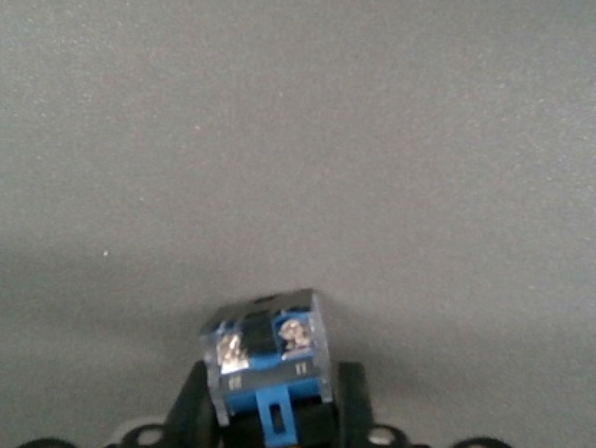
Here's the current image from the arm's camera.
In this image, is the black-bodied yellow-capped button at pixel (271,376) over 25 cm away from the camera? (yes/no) no
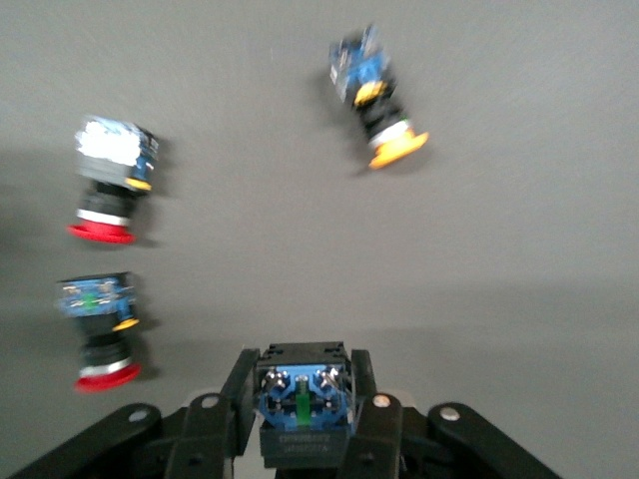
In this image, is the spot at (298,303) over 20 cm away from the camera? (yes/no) yes
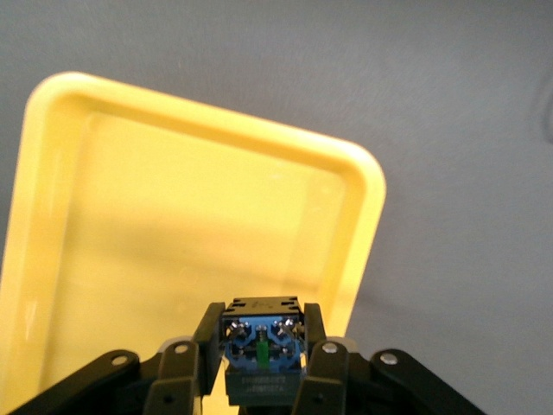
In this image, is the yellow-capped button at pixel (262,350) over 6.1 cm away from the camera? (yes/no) yes
